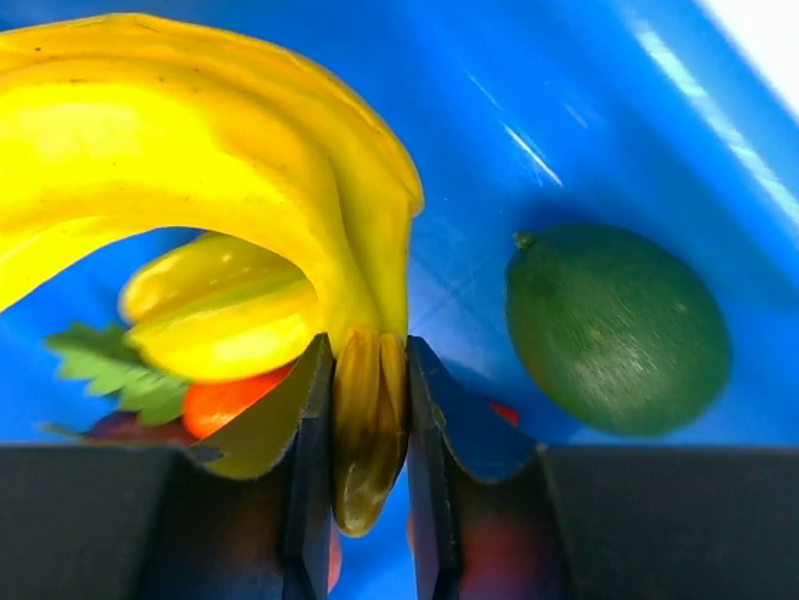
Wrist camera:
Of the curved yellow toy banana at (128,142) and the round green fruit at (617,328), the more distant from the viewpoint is the round green fruit.
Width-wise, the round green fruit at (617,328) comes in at 7.1 centimeters.
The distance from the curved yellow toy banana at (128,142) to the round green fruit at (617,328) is 15.1 centimeters.
